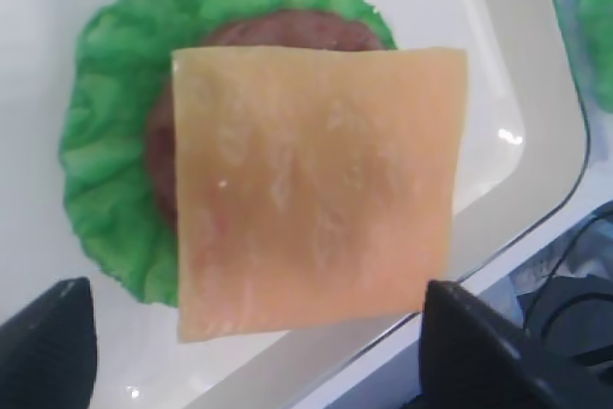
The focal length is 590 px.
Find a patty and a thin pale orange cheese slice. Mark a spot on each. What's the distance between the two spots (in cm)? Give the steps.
Patty: pixel (296, 29), depth: about 16.2 cm
Thin pale orange cheese slice: pixel (318, 155), depth: about 15.4 cm
Difference across the image: about 3.5 cm
Depth difference = 16.2 - 15.4 = 0.8 cm
Distance = sqrt(difference across the image^2 + depth difference^2) = sqrt(3.5^2 + 0.8^2) = 3.6 cm
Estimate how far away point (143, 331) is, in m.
0.22
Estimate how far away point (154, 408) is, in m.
0.23
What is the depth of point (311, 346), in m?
0.24
